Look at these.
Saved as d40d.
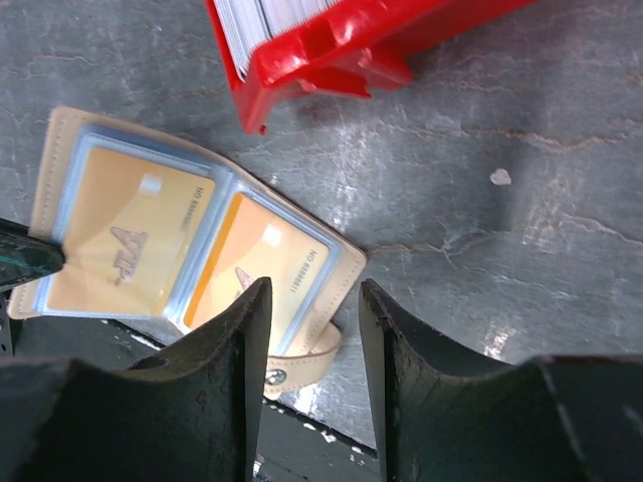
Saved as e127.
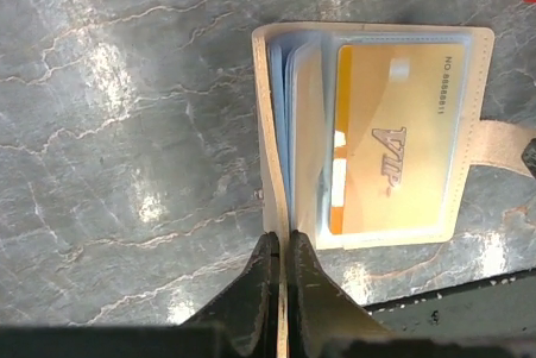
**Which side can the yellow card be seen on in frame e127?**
right

